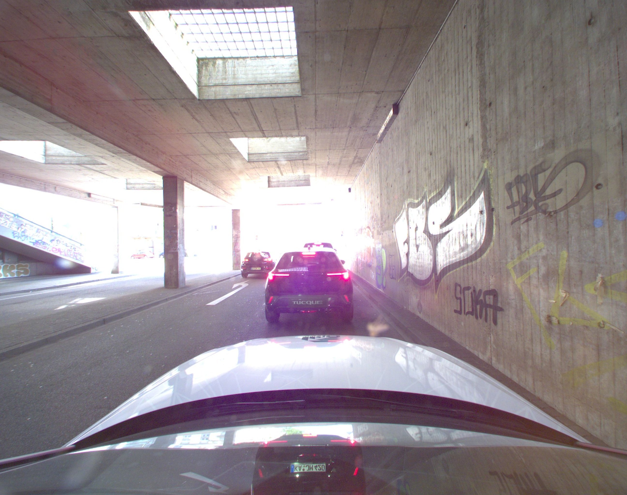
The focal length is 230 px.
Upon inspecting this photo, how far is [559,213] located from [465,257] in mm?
1308

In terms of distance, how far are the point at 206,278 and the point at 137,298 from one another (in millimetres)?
4444

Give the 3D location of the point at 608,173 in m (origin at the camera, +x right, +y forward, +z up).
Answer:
(2.04, 1.65, 0.50)

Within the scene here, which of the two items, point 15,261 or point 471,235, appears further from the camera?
point 15,261

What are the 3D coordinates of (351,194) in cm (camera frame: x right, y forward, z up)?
(193, 1364, 297)

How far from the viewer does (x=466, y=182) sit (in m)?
3.18

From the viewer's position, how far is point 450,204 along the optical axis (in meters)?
3.56

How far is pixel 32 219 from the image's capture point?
13907mm

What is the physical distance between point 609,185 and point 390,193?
4927mm

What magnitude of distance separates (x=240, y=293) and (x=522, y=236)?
7397 mm

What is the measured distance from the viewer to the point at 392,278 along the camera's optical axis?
6393 mm

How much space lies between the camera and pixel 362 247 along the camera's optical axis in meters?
10.4

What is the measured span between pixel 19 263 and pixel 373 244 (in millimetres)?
19538

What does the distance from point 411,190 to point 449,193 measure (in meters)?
1.46

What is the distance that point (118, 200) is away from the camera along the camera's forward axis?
51.5 ft

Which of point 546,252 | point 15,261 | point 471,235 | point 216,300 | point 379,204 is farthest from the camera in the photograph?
point 15,261

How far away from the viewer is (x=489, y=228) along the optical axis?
9.07ft

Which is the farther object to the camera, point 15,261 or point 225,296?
point 15,261

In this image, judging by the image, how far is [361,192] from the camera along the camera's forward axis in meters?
10.5

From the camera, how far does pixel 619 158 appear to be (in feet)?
5.20

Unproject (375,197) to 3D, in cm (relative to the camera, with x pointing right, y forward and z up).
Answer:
(197, 808, 164)

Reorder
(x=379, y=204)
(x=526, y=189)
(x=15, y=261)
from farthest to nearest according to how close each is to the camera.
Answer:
(x=15, y=261)
(x=379, y=204)
(x=526, y=189)

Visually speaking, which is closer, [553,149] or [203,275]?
[553,149]
